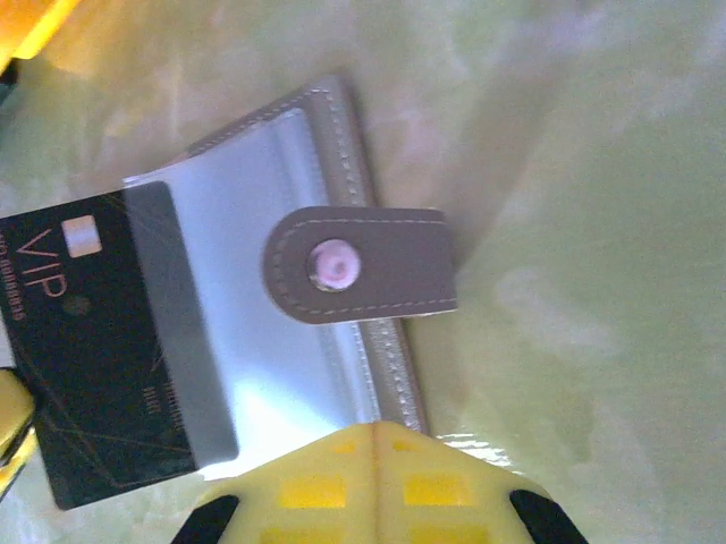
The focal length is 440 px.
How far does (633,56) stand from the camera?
0.260 feet

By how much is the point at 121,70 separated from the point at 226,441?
13.6cm

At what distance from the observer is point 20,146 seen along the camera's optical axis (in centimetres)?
20.8

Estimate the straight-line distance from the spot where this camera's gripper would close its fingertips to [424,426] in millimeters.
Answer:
19

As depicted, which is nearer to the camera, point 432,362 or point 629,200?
point 629,200

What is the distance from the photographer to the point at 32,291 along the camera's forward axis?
4.95 inches

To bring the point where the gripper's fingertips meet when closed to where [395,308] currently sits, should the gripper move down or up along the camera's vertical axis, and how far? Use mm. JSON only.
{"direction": "up", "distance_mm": 29}

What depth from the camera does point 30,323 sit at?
125 millimetres

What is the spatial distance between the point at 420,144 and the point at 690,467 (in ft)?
0.277

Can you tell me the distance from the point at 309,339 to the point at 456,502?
57mm

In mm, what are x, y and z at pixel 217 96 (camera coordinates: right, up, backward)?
(-46, 54, -136)

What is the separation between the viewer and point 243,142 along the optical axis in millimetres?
121

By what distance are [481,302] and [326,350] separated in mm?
41

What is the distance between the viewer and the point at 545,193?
3.53 inches

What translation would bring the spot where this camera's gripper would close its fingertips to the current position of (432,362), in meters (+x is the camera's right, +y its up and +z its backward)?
(0.014, 0.015, -0.013)

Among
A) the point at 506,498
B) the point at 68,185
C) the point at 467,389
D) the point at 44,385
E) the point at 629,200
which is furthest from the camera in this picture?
the point at 68,185

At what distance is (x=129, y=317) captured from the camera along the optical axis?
0.427ft

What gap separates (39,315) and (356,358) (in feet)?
0.307

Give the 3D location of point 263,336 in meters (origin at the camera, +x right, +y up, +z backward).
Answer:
(-0.029, -0.018, -0.124)

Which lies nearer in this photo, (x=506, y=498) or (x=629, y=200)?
(x=506, y=498)

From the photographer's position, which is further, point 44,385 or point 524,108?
point 44,385

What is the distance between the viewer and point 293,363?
0.120 meters

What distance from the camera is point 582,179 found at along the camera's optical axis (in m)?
0.086

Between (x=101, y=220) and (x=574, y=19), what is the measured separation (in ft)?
0.430

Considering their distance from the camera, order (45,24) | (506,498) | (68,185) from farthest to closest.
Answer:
(68,185) > (45,24) > (506,498)

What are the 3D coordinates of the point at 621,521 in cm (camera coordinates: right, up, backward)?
(5.2, -5.1, -8.9)

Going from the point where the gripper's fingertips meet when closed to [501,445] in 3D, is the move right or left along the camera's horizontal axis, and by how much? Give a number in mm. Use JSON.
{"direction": "right", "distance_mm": 29}
